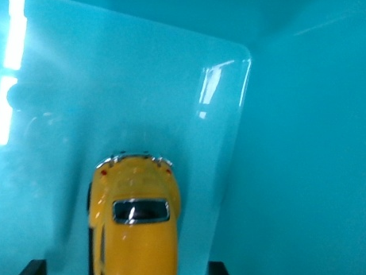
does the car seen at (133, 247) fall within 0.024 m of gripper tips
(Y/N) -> N
